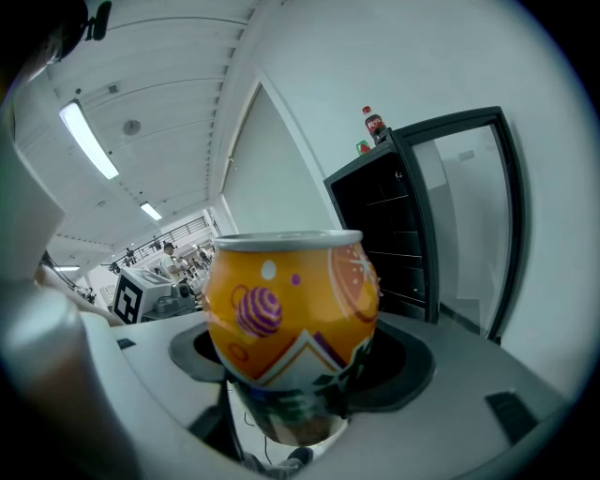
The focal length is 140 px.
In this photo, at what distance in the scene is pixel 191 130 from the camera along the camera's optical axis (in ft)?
5.043

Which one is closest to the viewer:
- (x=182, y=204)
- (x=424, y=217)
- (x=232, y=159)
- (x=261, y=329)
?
(x=261, y=329)

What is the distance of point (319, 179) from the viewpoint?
107.2 cm

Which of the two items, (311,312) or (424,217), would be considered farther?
(424,217)

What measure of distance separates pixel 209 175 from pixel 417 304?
4.319 metres

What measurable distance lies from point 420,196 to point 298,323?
372 millimetres

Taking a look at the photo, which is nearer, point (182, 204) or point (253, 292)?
point (253, 292)

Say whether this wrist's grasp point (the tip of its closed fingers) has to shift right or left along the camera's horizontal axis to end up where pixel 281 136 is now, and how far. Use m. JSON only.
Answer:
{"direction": "left", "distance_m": 0.176}

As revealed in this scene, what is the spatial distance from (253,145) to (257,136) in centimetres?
17.9

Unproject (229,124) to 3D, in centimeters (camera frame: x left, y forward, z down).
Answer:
(107.5, 167.4, -173.6)

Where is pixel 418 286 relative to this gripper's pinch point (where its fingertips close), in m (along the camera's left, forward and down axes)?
(-0.755, 0.609, 0.251)

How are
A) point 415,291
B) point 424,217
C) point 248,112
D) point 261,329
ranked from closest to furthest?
1. point 261,329
2. point 424,217
3. point 415,291
4. point 248,112

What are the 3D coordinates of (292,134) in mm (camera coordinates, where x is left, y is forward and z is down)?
(68, 1041, -879)

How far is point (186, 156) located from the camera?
6.362 ft

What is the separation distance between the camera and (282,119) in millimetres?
1022

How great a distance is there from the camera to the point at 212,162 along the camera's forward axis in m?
2.580

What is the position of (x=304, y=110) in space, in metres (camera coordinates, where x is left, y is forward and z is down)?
(-0.031, 0.846, -0.961)

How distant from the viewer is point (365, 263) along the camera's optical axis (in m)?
0.078

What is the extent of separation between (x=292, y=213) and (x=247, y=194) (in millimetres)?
1318

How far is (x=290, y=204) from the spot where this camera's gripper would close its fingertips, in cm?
159.9

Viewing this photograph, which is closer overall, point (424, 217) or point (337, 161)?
point (424, 217)

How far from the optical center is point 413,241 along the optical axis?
25.03 inches

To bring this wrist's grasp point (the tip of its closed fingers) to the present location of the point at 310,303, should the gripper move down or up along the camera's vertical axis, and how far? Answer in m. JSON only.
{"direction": "up", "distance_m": 0.023}

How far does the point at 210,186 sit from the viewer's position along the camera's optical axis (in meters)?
3.507

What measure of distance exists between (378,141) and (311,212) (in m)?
1.026

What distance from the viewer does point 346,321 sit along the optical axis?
6.4cm

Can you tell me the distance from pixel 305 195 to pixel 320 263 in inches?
54.10
